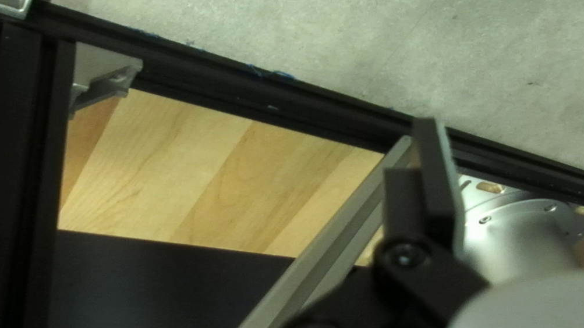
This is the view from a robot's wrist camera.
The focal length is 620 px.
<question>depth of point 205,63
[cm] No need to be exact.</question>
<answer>That's 30 centimeters.</answer>
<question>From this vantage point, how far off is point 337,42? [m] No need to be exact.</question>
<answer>Estimated at 0.32 meters.</answer>
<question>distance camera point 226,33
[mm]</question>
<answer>Looks like 301 millimeters.</answer>
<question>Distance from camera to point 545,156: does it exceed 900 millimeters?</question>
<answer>No</answer>
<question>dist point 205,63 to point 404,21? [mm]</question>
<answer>105 millimeters</answer>
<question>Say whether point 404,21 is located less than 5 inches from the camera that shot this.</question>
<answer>No</answer>
